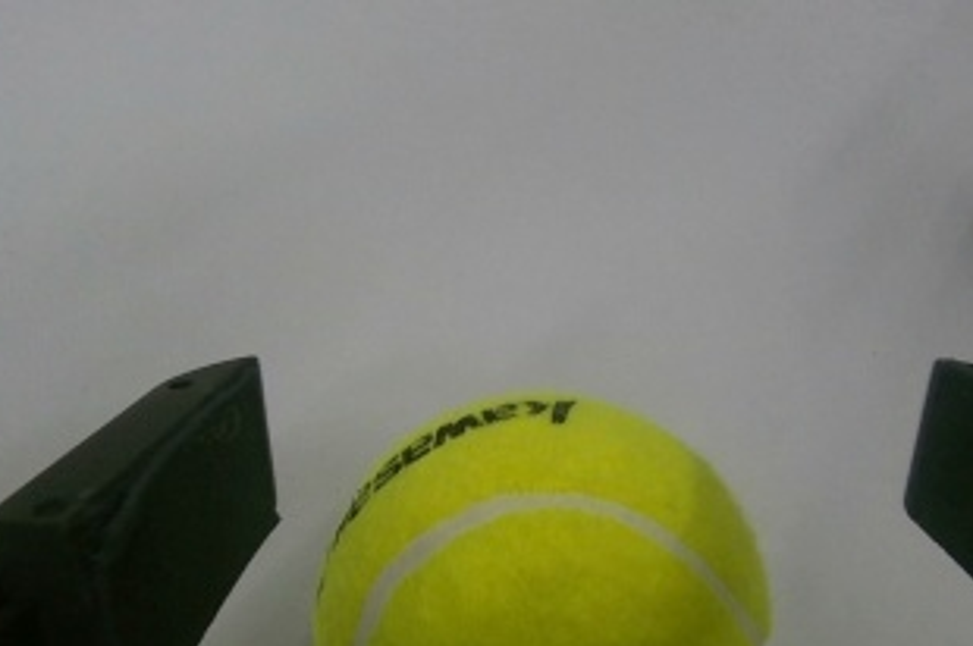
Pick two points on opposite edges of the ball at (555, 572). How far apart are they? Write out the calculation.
Physical span ≈ 6.1 cm
Edge pixels: (321, 572), (764, 572)
Span in the image = 764 - 321 = 443 px
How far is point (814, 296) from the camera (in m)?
0.201
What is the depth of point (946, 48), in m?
0.285
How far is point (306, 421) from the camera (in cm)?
14.8
